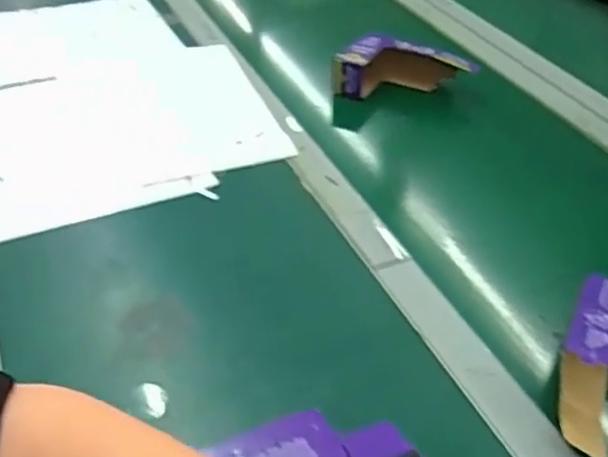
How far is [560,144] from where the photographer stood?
831 millimetres

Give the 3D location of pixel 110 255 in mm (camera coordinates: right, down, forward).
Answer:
(-168, 23, 582)

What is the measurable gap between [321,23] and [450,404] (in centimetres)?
112.4

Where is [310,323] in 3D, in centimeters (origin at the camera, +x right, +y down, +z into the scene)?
(0.6, 7.6, 53.7)

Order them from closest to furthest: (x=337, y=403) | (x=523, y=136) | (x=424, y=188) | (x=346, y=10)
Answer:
(x=337, y=403) → (x=523, y=136) → (x=424, y=188) → (x=346, y=10)

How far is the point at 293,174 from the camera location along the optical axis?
66.5cm

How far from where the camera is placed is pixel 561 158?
83.9 cm

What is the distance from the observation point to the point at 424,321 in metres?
0.532

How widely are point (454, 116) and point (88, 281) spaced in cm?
52.1

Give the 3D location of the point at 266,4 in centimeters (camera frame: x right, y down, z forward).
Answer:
(-8.1, -48.9, 145.6)

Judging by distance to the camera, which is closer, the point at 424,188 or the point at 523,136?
the point at 523,136

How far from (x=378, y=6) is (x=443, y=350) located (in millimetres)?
990

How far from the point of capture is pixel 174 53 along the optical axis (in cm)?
88.5

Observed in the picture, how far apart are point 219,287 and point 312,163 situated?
189mm

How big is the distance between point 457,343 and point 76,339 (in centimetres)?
29.1

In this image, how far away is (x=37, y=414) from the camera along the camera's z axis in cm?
29.2

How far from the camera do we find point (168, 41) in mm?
907

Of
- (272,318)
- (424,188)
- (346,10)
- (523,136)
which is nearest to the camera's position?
(272,318)

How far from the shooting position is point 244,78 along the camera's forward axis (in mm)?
801

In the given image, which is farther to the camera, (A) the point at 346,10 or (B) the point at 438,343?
(A) the point at 346,10

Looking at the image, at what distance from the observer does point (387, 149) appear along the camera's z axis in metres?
0.916

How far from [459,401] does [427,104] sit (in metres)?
0.480

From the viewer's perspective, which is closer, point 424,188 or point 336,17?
point 424,188
